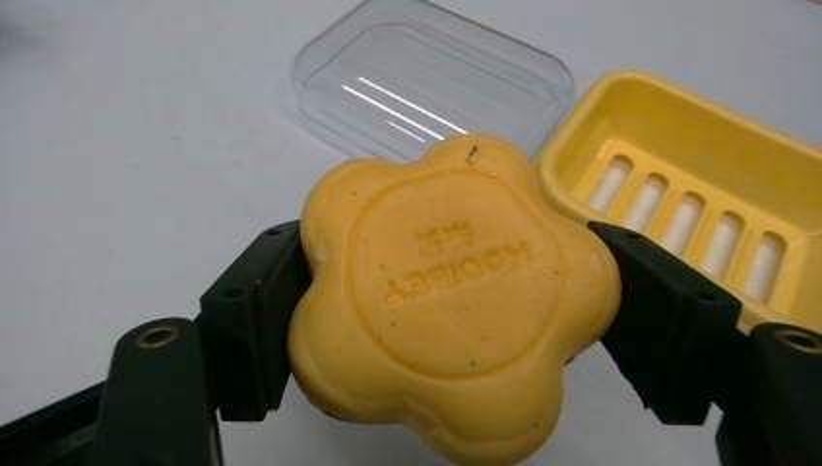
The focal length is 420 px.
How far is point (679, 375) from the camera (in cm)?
6.8
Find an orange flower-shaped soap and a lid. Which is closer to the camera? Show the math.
Orange flower-shaped soap: pixel (464, 294), depth ≈ 6.4 cm
Lid: pixel (411, 78), depth ≈ 23.6 cm
Comparison: 6.4 < 23.6
Closer: orange flower-shaped soap
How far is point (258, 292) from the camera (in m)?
0.067
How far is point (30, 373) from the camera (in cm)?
15.4
